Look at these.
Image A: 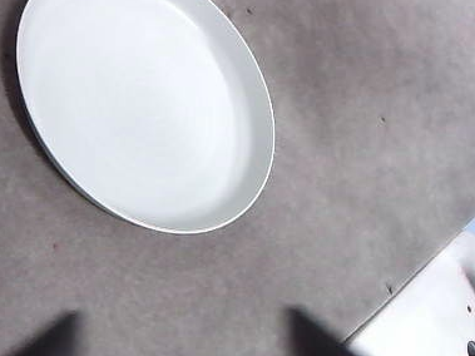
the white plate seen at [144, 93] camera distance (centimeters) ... 36.5
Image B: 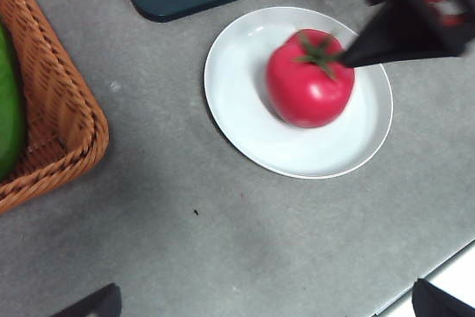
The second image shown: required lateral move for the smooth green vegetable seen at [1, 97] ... left
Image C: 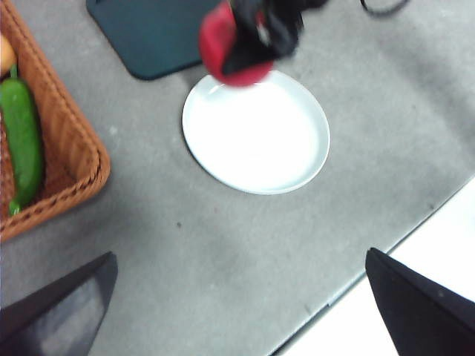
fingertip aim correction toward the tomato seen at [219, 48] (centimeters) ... left 2.3 / up 7.4
